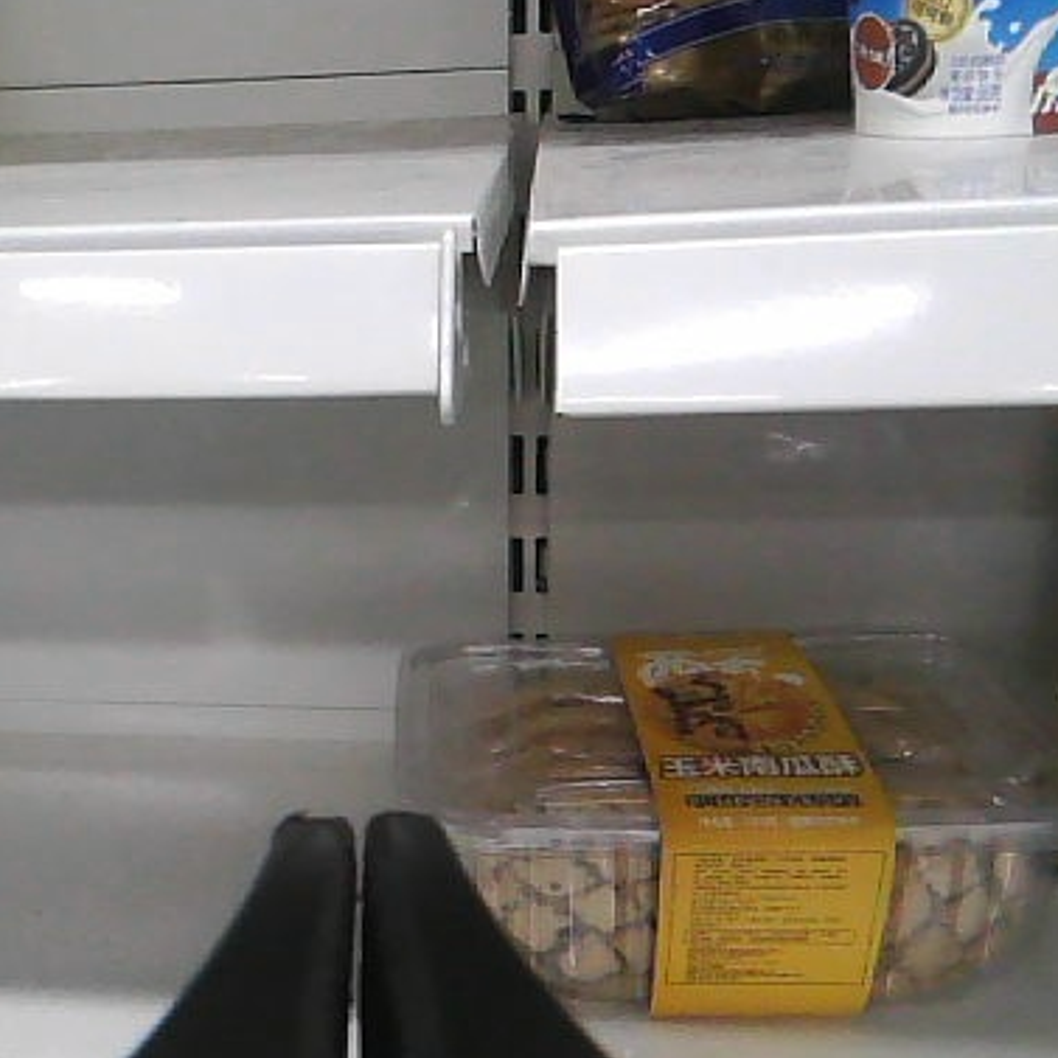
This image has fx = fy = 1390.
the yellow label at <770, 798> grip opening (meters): 0.07
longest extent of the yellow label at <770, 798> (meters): 0.15
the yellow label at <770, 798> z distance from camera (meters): 0.44
